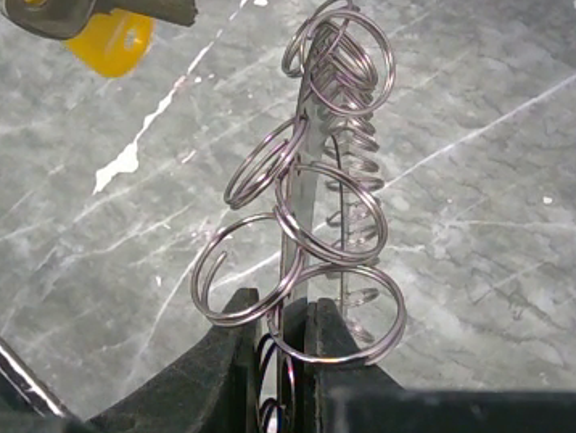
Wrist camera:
Can you tell how far point (525, 239) is from the camera?
[A] 12.3 inches
[B] 2.9 inches
[C] 6.0 inches
A
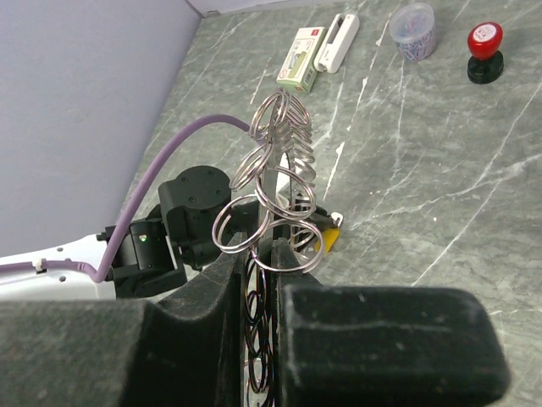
Can you tell how far point (137, 82) is from the camera?
[A] 30.8 inches
[B] 66.7 inches
A
